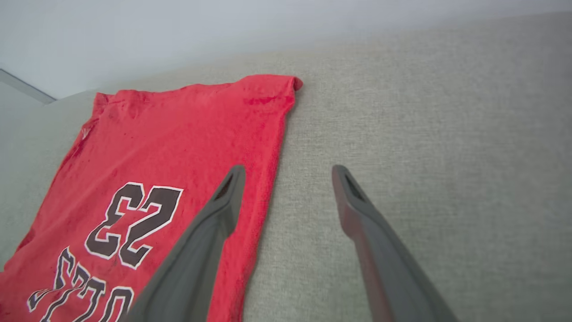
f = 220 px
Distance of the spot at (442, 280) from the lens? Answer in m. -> 0.140
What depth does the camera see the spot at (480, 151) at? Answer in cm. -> 17.4
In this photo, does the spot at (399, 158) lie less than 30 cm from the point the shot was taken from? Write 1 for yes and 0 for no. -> 1
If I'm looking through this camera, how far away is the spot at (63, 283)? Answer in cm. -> 21.8
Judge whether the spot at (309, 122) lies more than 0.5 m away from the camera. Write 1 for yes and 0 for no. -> 0
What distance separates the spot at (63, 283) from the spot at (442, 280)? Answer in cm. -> 35.5
